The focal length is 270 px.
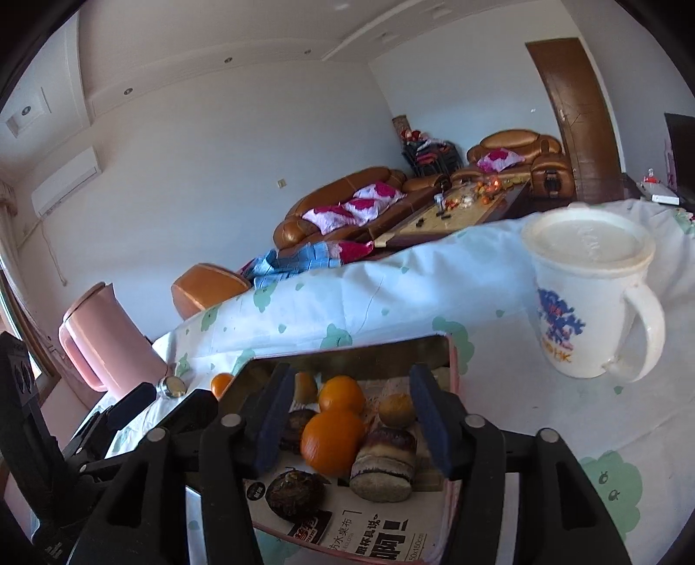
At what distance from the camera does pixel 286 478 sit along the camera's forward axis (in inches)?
5.63

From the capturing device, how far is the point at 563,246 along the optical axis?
0.399 feet

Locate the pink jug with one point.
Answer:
(109, 343)

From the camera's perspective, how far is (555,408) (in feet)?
0.422

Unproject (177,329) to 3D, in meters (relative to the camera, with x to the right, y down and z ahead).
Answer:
(-0.352, 0.062, 0.461)

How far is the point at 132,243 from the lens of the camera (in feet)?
5.941

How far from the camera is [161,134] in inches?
70.74

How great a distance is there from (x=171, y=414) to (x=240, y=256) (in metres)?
2.695

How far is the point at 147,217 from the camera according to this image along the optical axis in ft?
6.175

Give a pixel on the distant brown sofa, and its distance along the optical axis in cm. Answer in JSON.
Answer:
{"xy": [348, 196], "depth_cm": 291.5}

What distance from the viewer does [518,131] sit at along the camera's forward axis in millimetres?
2467

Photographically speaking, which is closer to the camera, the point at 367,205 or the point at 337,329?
the point at 337,329

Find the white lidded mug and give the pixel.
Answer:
(591,304)

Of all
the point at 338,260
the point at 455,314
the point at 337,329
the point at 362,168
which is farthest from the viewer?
the point at 362,168

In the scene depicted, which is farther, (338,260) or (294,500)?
(338,260)

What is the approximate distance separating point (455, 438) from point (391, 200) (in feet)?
9.864

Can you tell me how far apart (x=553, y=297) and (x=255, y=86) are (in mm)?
3638

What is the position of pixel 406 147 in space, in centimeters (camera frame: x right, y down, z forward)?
(87.3, -235.2, 359.7)

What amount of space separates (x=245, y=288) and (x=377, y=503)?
128.9cm

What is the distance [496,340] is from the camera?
0.676 ft
